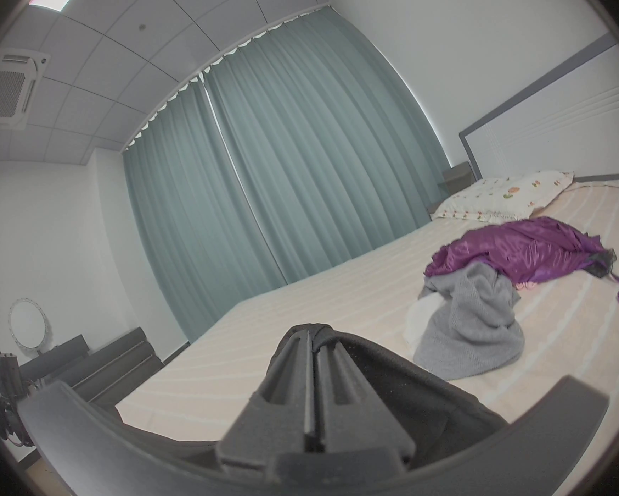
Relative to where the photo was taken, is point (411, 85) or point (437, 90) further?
point (411, 85)

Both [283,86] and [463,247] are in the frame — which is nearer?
[463,247]

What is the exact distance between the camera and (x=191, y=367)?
1.829ft

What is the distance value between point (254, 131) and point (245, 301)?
56.15 inches

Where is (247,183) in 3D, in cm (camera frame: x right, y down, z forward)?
(-54.5, -55.9, 149.7)

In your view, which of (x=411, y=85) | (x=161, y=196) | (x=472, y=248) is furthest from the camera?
(x=161, y=196)

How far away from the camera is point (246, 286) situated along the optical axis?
166.8 centimetres

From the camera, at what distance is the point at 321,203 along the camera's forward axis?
1.43 m

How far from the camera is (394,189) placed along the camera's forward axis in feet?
4.36

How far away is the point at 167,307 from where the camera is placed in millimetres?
1868

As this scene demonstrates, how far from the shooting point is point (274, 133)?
1385 mm

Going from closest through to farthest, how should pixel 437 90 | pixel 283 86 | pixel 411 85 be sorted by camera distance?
pixel 437 90
pixel 411 85
pixel 283 86

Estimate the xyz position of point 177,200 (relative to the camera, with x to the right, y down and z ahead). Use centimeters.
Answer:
(-139.6, -48.2, 164.7)

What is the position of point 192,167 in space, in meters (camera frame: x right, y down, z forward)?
(-1.186, -0.797, 1.556)

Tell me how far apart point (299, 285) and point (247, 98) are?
1.72 meters

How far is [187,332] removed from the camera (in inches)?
76.57

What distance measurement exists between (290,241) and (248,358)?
43.20 inches

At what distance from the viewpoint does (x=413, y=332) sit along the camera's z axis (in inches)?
11.80

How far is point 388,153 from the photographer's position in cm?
128.7

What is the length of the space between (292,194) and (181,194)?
3.989 ft

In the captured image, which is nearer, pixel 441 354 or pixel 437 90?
pixel 441 354

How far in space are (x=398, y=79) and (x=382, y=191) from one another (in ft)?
3.44

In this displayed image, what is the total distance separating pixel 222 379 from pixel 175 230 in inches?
72.29
